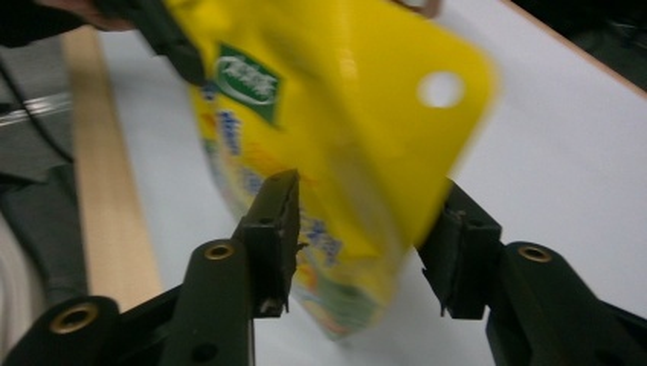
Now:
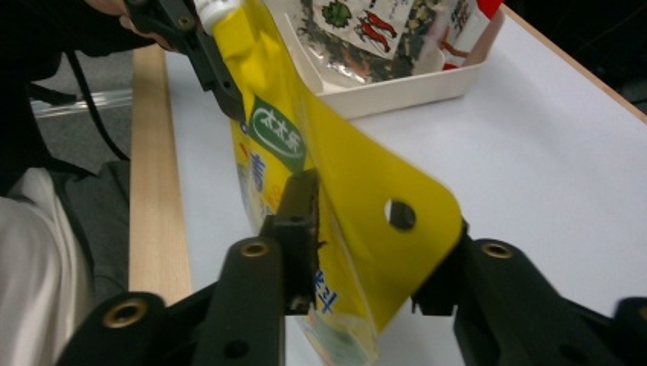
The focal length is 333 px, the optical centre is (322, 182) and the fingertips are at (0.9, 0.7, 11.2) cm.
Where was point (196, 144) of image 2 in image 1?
[149, 134]
